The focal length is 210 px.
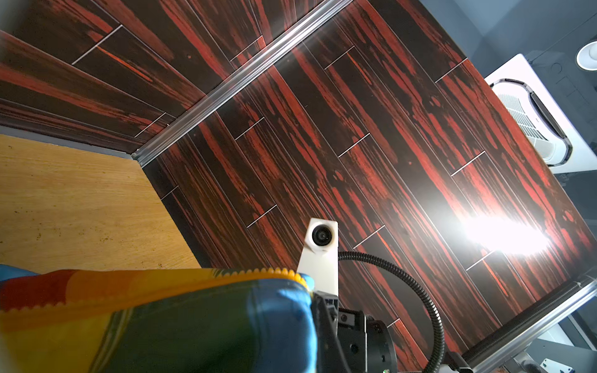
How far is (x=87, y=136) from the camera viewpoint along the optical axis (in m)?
0.516

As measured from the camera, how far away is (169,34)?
431 millimetres

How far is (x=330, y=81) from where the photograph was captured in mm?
628

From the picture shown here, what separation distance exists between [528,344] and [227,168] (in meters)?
0.977

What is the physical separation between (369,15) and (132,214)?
81.4cm

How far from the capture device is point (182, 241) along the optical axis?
0.583 metres

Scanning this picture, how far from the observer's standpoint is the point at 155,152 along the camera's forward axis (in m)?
0.663

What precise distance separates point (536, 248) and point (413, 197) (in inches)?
13.98

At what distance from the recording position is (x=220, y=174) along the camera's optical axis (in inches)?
25.64

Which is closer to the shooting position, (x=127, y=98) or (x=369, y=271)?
(x=127, y=98)

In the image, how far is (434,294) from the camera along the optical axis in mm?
569

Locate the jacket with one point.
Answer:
(193, 323)

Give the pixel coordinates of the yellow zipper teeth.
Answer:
(257, 273)

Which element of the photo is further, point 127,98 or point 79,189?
point 127,98

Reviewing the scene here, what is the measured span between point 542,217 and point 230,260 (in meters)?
0.889

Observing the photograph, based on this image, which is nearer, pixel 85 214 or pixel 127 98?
pixel 85 214

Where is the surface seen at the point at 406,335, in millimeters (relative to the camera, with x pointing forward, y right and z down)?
(574, 304, 392)

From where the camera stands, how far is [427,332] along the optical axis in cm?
56.9

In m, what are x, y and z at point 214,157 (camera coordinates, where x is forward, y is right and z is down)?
(0.657, -0.255, -0.083)
